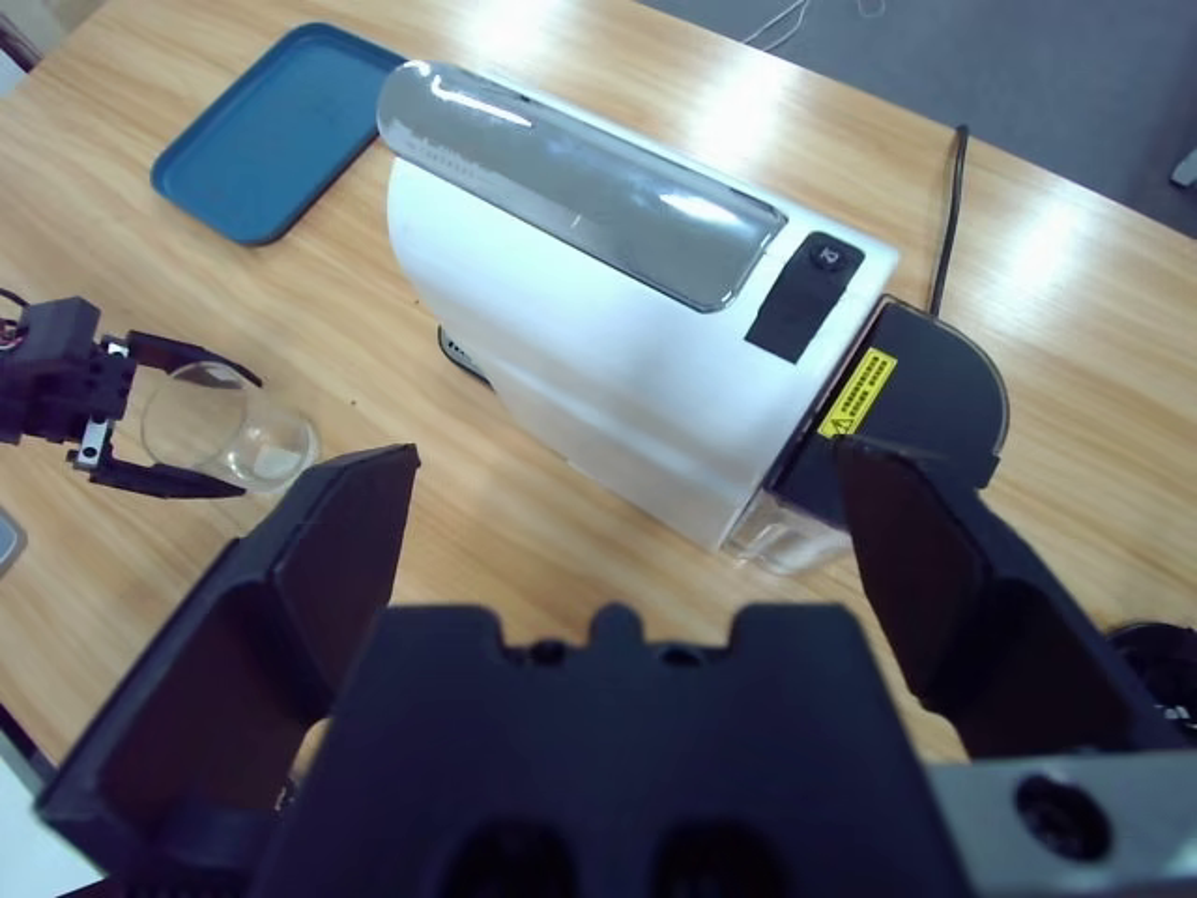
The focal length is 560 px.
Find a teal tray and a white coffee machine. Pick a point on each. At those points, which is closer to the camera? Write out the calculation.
Teal tray: pixel (281, 133), depth ≈ 50.7 cm
White coffee machine: pixel (601, 337), depth ≈ 20.9 cm
Compare the depths: 20.9 < 50.7
Answer: white coffee machine
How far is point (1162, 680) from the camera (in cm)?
32.4
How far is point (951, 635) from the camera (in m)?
0.080
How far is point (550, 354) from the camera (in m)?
0.234
